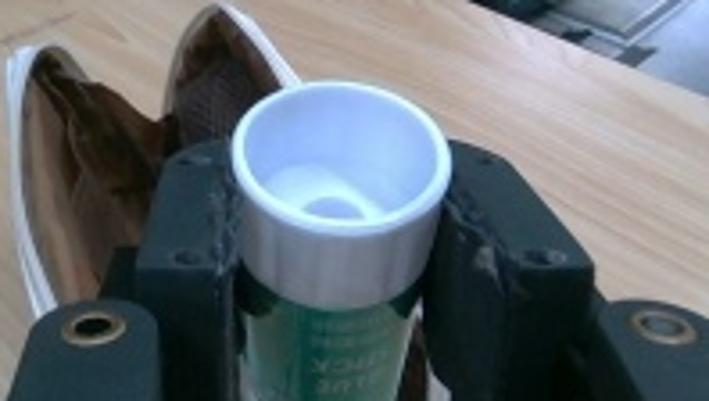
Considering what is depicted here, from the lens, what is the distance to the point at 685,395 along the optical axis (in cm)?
6.4

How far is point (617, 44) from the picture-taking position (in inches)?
69.41

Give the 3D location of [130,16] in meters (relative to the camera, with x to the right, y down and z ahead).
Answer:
(-0.145, -0.119, 0.484)

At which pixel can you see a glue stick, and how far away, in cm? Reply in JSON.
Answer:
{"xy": [324, 281], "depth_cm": 8.7}

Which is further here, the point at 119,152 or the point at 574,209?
the point at 574,209

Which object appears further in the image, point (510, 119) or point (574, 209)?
point (510, 119)

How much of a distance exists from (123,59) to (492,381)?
1.344ft

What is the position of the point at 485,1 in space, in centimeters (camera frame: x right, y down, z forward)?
(24.3, -37.7, 148.9)

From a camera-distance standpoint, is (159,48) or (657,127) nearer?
(657,127)

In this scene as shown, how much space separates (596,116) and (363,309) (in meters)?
0.36

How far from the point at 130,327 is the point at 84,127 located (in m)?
0.27

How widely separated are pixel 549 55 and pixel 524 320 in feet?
1.38

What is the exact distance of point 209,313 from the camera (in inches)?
2.85

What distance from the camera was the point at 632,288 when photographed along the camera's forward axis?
33.5cm

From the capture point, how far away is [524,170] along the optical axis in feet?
1.28

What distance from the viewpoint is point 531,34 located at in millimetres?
491

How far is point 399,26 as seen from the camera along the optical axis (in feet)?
1.60

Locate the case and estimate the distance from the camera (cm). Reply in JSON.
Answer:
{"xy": [102, 141], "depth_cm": 32.1}

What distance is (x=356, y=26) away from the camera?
0.49 metres
